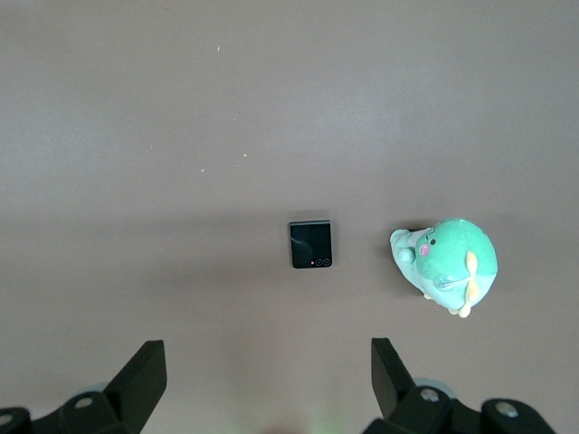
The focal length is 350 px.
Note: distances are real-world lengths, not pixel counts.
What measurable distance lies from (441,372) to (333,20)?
659 mm

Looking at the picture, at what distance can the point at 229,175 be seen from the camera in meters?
0.617

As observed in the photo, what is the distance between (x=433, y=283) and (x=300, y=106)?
0.351 m

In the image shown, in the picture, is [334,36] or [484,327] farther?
[484,327]

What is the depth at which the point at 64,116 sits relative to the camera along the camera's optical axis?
2.008 ft

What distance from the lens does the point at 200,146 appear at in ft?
2.003

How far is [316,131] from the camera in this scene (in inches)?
23.58

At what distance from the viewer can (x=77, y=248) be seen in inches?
25.57

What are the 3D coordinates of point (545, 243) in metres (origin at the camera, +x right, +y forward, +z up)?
(0.447, 0.612, -0.045)

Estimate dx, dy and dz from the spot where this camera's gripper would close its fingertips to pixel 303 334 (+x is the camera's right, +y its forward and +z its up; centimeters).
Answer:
(3.3, 49.5, -15.8)

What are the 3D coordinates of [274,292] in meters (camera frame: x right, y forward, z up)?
(-0.031, 0.648, -0.137)

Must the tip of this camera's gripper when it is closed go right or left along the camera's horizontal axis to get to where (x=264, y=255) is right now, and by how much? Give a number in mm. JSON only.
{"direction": "left", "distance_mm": 38}

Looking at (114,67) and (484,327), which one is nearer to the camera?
(114,67)

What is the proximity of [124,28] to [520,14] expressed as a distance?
649mm

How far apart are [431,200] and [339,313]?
26.3cm

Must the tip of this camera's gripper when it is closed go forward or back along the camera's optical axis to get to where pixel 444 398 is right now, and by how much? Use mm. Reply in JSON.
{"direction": "back", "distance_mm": 63}

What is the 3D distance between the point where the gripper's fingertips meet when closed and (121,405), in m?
0.067

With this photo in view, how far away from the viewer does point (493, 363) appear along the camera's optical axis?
65.2cm

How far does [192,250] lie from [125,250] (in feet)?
0.415

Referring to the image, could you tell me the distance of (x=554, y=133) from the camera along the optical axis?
582 millimetres

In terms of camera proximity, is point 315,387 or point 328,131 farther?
point 315,387

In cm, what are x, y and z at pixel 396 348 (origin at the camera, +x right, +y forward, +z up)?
(19.8, 65.6, -24.5)

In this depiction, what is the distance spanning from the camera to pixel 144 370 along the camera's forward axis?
132mm

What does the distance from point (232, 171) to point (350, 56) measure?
277 millimetres

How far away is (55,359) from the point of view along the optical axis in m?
0.687
